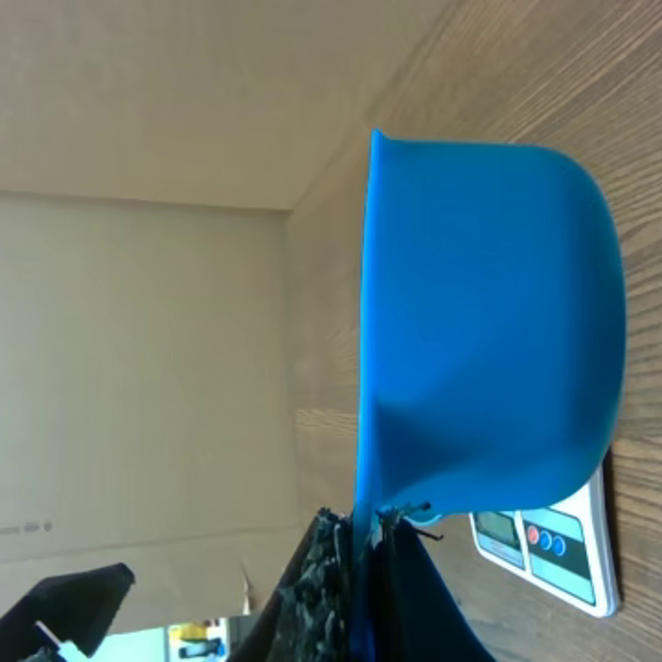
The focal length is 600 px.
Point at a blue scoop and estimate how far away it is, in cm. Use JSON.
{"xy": [495, 311], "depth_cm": 9.9}
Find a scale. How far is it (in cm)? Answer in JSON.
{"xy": [556, 536], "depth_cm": 37.8}
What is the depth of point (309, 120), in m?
0.729
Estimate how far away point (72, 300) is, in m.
0.955
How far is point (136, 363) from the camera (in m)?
0.987
